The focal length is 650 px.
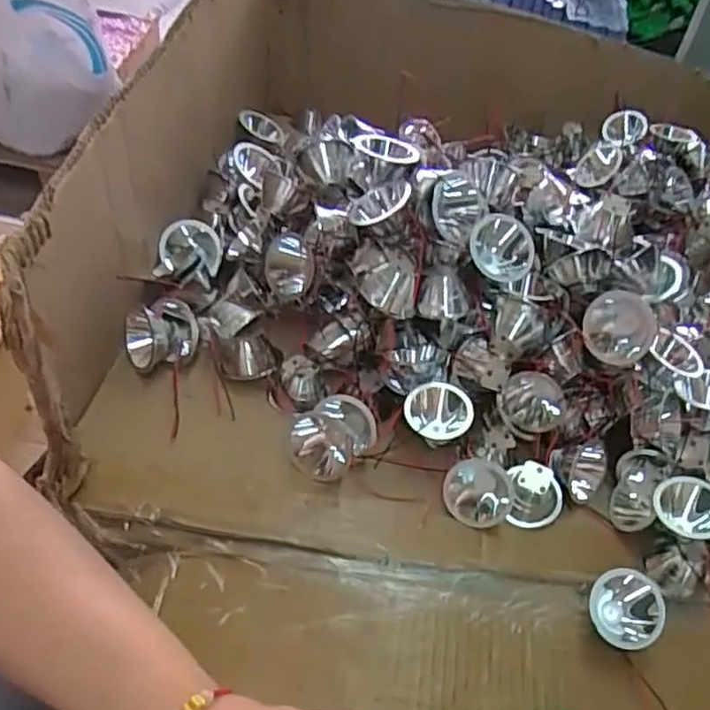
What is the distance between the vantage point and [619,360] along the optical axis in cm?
38.0

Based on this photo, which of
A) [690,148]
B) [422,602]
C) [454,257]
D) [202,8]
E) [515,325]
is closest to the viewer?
[422,602]

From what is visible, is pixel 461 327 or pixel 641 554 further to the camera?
pixel 461 327

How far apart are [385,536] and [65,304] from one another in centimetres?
21.5

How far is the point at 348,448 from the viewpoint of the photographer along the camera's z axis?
0.409 m

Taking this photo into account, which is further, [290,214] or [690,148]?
[690,148]

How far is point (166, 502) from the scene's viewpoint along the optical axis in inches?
14.68

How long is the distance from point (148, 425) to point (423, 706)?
0.228 m

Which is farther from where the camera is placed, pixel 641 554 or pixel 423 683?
pixel 641 554

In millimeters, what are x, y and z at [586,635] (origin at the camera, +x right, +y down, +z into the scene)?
(134, 162, 340)

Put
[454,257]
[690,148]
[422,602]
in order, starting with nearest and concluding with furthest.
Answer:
1. [422,602]
2. [454,257]
3. [690,148]

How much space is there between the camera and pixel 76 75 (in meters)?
1.389

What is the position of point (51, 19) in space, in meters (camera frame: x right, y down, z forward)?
(-0.495, -0.542, 1.285)

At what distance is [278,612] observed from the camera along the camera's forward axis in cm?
34.7

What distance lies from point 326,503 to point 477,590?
104 mm

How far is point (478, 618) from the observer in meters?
0.346

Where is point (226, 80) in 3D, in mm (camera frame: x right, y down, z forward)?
(-93, -204, 565)

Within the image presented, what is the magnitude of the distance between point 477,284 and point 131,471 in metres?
0.251

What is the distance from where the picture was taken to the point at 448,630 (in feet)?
1.113

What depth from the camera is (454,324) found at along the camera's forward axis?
430 millimetres

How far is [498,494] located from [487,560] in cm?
4.1

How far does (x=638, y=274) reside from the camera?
0.405 metres

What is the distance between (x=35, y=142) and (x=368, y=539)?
133.2cm
